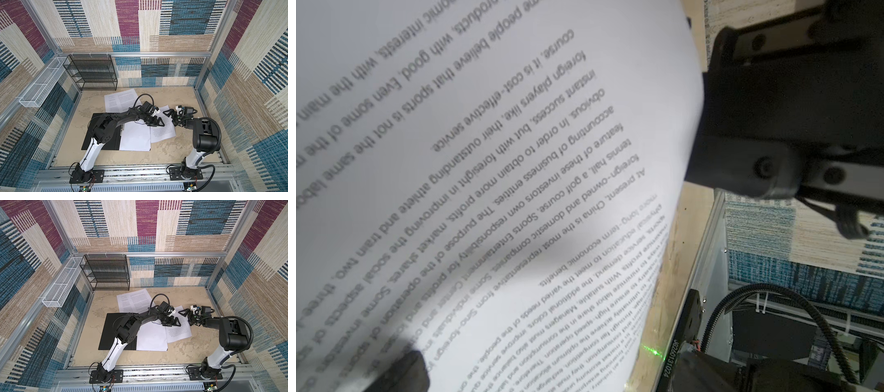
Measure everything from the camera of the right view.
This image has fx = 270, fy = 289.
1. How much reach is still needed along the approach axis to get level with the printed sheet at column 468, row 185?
2 cm.
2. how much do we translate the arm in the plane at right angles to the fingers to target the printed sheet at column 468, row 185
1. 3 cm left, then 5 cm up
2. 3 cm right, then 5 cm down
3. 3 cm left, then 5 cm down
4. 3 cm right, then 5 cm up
1. 3 cm left, then 5 cm up
